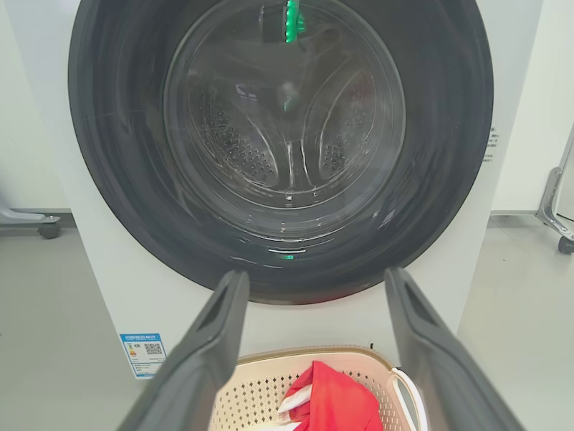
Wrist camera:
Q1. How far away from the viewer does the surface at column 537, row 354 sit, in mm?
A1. 682

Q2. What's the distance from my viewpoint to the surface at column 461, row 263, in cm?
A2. 50.4

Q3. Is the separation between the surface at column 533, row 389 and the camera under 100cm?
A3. Yes

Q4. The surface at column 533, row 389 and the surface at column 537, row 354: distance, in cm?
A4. 10.1

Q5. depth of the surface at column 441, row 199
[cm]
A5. 44.3

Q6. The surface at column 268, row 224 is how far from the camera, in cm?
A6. 50.7

